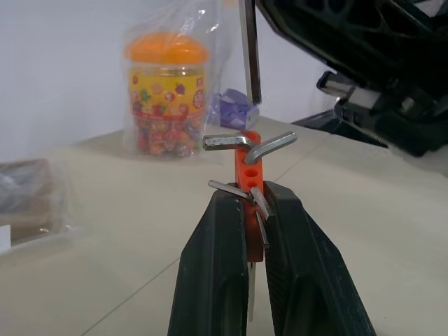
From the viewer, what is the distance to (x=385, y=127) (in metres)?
0.100

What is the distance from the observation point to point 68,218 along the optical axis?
0.317 m

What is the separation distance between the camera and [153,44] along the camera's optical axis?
42.5 centimetres

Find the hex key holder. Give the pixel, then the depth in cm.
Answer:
(248, 161), 8.6 cm

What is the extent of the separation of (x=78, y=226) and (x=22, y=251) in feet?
0.183

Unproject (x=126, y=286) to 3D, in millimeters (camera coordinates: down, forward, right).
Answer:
(105, 248, -87)

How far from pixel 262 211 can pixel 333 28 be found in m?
0.060

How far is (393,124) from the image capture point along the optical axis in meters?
0.099

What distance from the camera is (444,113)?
3.59 inches

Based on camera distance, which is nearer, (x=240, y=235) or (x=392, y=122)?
(x=240, y=235)

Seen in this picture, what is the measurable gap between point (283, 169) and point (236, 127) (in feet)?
0.671

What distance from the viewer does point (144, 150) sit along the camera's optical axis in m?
0.479

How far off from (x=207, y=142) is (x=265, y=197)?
1.00 inches

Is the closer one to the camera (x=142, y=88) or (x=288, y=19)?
(x=288, y=19)

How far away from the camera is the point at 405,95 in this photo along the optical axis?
93 millimetres

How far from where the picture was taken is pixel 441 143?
0.098 meters

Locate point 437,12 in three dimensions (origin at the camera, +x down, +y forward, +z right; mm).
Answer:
(-49, 84, 67)

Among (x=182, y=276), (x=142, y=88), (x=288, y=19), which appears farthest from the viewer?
(x=142, y=88)
